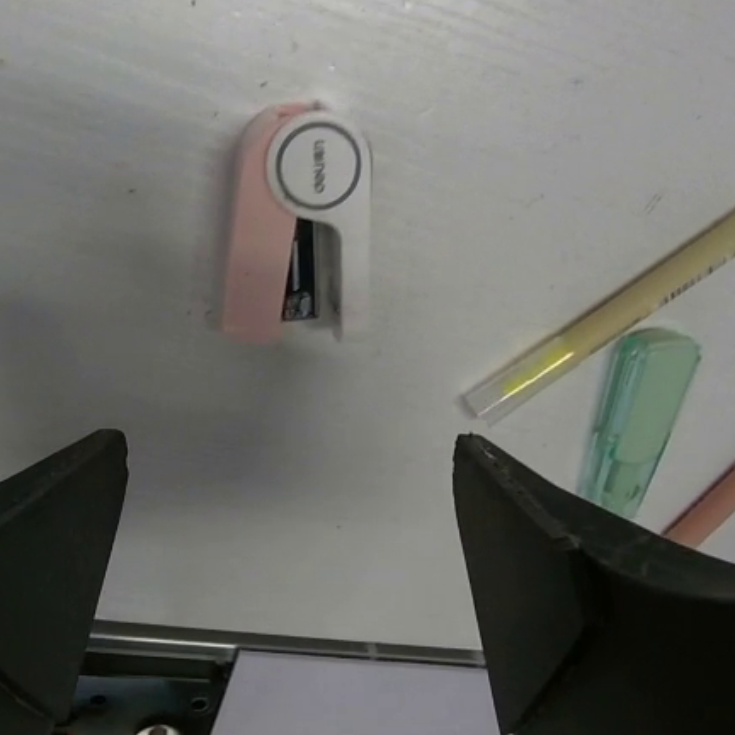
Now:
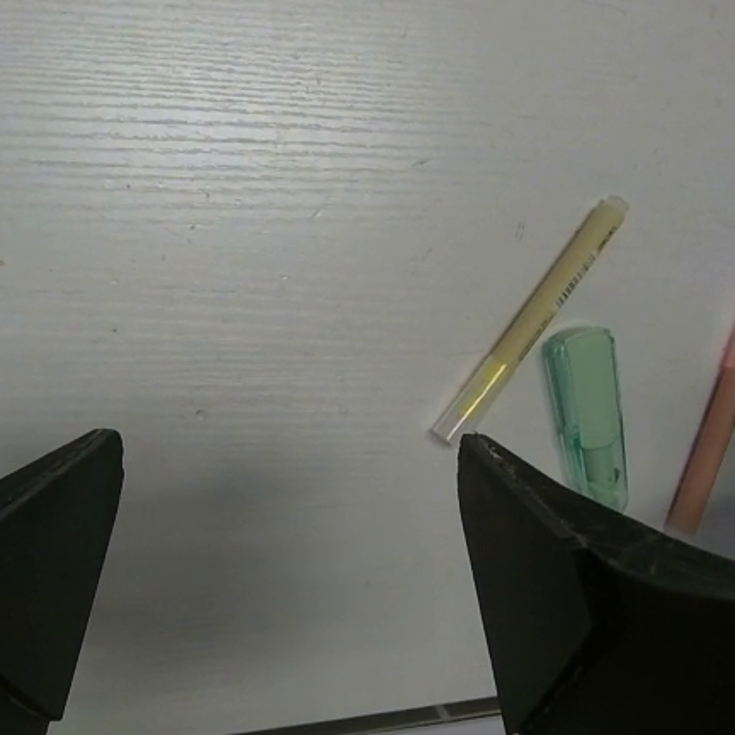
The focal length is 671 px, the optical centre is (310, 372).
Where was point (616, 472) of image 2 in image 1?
[637, 488]
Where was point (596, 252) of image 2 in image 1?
[728, 255]
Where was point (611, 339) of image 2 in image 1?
[698, 357]
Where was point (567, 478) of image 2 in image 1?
[581, 478]
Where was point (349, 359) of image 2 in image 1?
[401, 298]
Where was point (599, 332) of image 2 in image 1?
[689, 347]
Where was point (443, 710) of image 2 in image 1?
[373, 647]
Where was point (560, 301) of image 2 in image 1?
[664, 301]
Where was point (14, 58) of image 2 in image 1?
out of view
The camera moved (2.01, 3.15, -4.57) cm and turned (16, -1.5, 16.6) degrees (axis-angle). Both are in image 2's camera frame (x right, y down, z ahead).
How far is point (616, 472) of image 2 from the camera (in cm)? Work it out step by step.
In image 1: (637, 488)
Lens distortion: small
With the camera's turn undone = (637, 488) rotated by (-16, 1.5, -16.6) degrees = (733, 582)
Shift in x = 733 - 616 = 117 px
Pixels from centre = 733 - 310 = 423 px
Depth = (focal length * move right - pixels from centre * move ahead) / shift = (671 * 2.01 - 423 * (-4.57)) / 117 = (1348.71 - (-1933.11)) / 117 = 3281.82 / 117 = 28.0 cm
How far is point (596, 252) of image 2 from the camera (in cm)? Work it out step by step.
In image 1: (728, 255)
Lens distortion: small
With the camera's turn undone = (728, 255) rotated by (-16, 1.5, -16.6) degrees = (714, 326)
Shift in x = 714 - 596 = 118 px
Pixels from centre = 714 - 310 = 404 px
Depth = (focal length * move right - pixels from centre * move ahead) / shift = (671 * 2.01 - 404 * (-4.57)) / 118 = (1348.71 - (-1846.28)) / 118 = 3194.99 / 118 = 27.1 cm
